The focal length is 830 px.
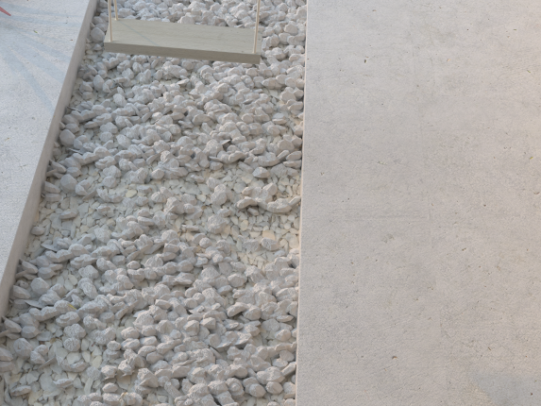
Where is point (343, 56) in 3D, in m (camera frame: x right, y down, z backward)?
(0.27, -0.54, -3.24)

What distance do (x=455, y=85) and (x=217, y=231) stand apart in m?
1.13

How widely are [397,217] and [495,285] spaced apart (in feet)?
1.22

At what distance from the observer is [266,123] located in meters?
2.99

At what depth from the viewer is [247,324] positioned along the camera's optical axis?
2335 millimetres

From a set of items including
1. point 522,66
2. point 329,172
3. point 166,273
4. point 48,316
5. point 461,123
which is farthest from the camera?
point 522,66

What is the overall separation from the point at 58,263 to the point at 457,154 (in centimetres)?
137

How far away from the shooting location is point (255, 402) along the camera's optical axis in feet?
7.15

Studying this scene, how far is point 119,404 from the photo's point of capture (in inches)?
83.2

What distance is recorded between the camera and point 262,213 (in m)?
2.69

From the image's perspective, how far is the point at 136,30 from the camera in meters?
2.57

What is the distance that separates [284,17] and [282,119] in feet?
2.03

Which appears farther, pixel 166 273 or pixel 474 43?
pixel 474 43

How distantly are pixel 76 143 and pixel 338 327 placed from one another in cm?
112

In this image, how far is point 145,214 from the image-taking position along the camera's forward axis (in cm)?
261

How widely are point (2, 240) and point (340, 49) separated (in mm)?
1522

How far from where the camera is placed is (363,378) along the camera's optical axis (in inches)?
86.7

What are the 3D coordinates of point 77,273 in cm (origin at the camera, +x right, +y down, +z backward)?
(-57, 21, -245)

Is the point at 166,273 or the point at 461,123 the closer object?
the point at 166,273

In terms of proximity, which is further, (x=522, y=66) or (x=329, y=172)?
(x=522, y=66)

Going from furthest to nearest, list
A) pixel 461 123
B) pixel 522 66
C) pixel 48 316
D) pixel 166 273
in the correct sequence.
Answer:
1. pixel 522 66
2. pixel 461 123
3. pixel 166 273
4. pixel 48 316

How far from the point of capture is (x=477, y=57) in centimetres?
330

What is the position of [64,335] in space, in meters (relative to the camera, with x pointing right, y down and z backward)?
(-0.58, 0.37, -2.28)
